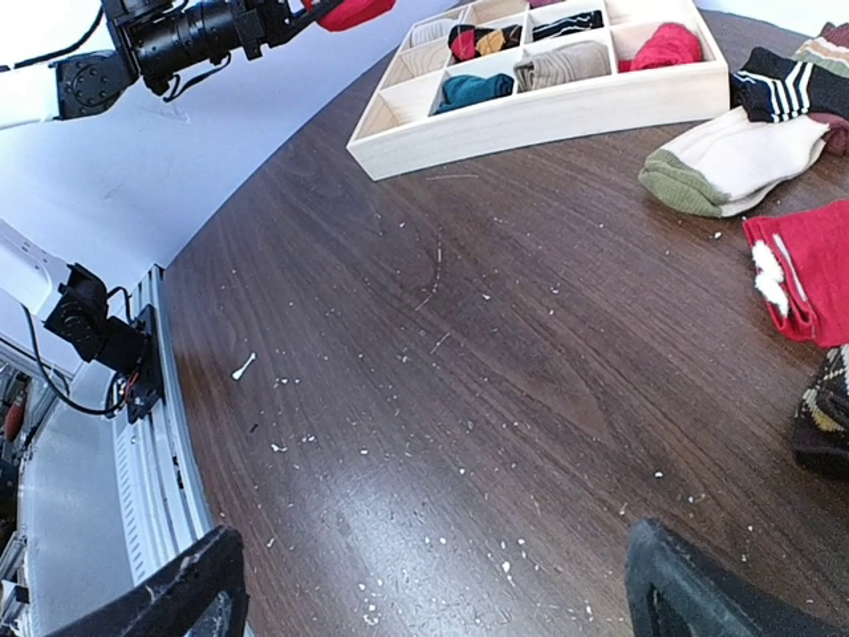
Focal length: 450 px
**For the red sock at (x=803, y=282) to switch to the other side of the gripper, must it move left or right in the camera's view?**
left

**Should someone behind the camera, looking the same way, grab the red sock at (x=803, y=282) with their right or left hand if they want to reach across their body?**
left

